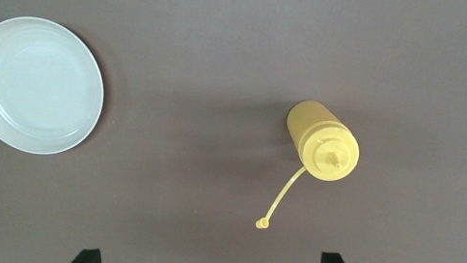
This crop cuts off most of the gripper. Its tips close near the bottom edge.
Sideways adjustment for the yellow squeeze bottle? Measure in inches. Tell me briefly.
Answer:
4.3 inches right, approximately.
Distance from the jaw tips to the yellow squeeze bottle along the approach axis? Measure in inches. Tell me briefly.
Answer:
Something like 9.4 inches.
